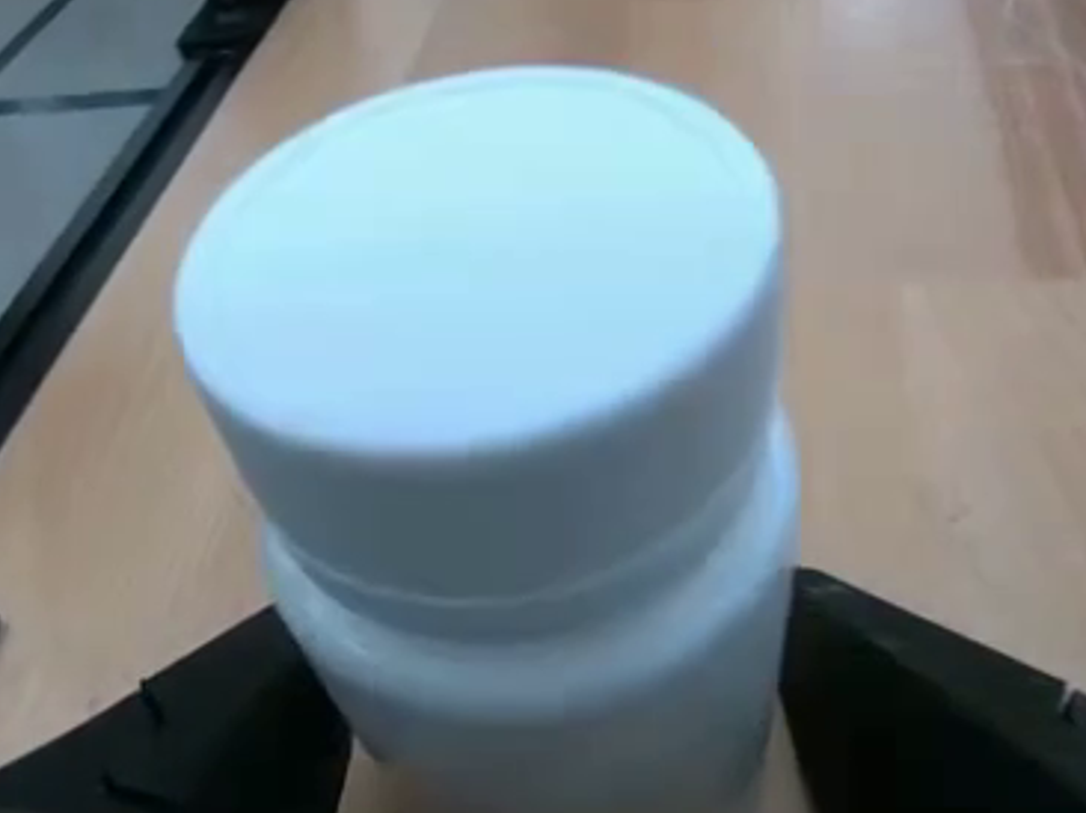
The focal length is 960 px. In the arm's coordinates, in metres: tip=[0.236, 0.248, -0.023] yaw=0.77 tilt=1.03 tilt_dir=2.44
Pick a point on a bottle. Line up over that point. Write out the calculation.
Bottle: at (514, 485)
Going straight down, the gripper lands at: (563, 607)
Error right in the image ≈ 0.003 m
Error up in the image ≈ -0.026 m (as if seen from straight overhead; perspective puts the point's pixel above the landing spot)
Image right, in the arm's axes = (cos(yaw), sin(yaw)) = (cos(0.77), sin(0.77)) = (0.718, 0.696)
Image up, in the arm's axes = (-sin(yaw), cos(yaw)) = (-0.696, 0.718)
Move = error right * image right + error up * image up = 0.003 * (0.718, 0.696) + (-0.026) * (-0.696, 0.718) = (0.020, -0.017) m
New position = tip + move = (0.236, 0.248) + (0.020, -0.017) = (0.256, 0.231) m
Distance to move = sqrt(0.020^2 + (-0.017)^2) = 0.026 m
Lined up already (within 0.02 m)? 0.026 >= 0.02, so no
